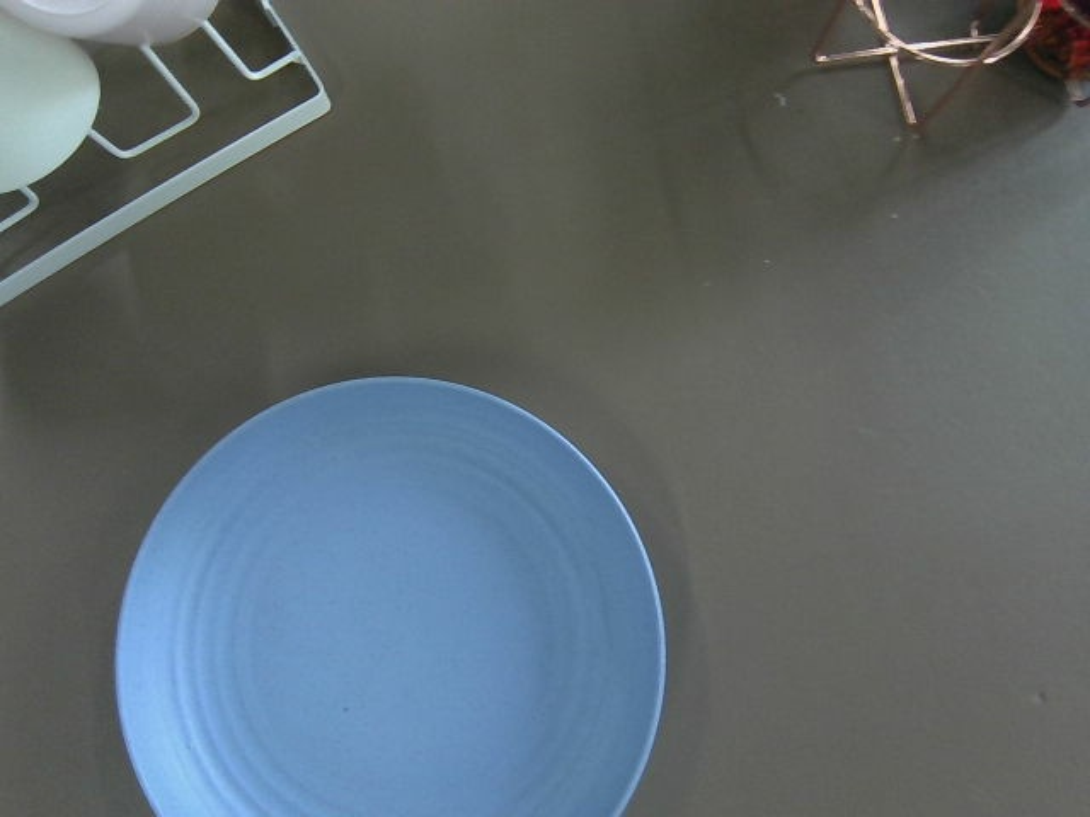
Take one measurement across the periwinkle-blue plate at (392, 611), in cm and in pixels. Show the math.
Real size: about 22.1 cm
Edge pixels: (125, 597), (658, 597)
Size in pixels = 658 - 125 = 533 px
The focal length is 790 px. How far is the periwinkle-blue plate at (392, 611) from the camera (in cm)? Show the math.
Distance from the camera = focal length * real size / size in pixels = 790 * 22.1 / 533 = 32.8 cm
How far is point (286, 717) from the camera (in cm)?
34.4
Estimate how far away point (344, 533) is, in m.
0.358
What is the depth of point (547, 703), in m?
0.346
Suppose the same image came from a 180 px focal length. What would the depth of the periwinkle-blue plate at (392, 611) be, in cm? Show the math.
Distance from the camera = focal length * real size / size in pixels = 180 * 22.1 / 533 = 7.5 cm
